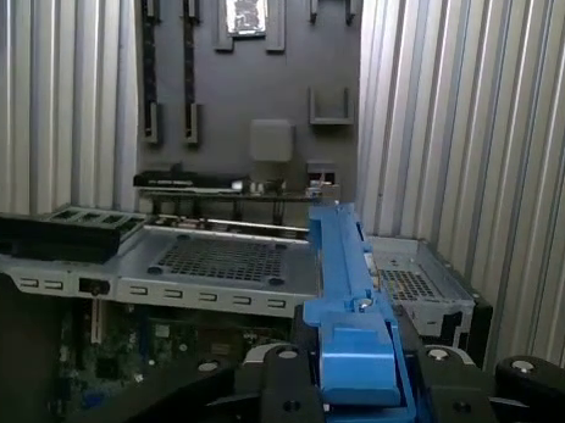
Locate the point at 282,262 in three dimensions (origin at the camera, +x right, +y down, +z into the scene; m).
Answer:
(0.001, 0.039, 0.371)

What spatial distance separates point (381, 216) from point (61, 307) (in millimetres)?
324

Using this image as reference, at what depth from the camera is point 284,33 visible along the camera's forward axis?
43.5 cm

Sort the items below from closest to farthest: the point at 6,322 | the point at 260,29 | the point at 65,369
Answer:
the point at 6,322 < the point at 260,29 < the point at 65,369

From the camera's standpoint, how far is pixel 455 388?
3.89 inches

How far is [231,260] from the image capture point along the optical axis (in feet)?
1.21

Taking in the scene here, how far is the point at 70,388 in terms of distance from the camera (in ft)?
1.66

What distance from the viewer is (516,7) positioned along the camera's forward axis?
1.410ft

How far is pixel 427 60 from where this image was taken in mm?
442

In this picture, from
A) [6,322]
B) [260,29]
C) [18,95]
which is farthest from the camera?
[18,95]

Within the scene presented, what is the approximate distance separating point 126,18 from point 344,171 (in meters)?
0.25

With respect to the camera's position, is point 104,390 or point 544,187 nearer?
point 544,187

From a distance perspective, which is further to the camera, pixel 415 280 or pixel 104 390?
pixel 104 390

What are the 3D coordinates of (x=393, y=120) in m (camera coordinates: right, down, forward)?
(0.107, -0.088, 0.455)

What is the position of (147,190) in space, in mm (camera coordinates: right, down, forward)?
(-110, -17, 401)

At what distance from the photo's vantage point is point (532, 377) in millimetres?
107

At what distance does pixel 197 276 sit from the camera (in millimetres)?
328

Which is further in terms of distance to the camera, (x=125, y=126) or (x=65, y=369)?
(x=65, y=369)

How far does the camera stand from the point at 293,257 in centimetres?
38.4

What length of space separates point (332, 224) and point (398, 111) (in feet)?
0.81

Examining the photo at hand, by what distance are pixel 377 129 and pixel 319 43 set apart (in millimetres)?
98

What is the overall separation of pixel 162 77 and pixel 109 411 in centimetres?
39.2

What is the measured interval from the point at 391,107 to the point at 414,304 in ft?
0.70
